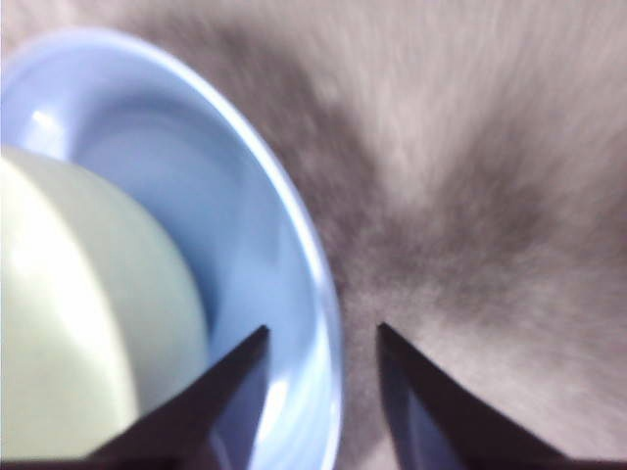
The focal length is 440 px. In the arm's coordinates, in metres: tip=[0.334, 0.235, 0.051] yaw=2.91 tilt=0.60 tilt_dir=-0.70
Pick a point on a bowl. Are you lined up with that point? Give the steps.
Bowl: pixel (79, 313)
Spot straight below the gripper: (329, 336)
Gap right in the picture ≈ -0.045 m
Gap up in the picture ≈ 0.011 m
Picture right, in the arm's axes = (cos(yaw), sin(yaw)) = (cos(2.91), sin(2.91)) = (-0.973, 0.230)
Picture up, in the arm's axes = (-sin(yaw), cos(yaw)) = (-0.230, -0.973)
Move = gap right * picture right + gap up * picture up = -0.045 * (-0.973, 0.230) + 0.011 * (-0.230, -0.973) = (0.041, -0.021) m
Target = tip + move = (0.334, 0.235) + (0.041, -0.021) = (0.375, 0.214) m
Length of the move = sqrt(0.041^2 + (-0.021)^2) = 0.046 m
Lined up (within 0.02 m)? 0.046 >= 0.02, so no
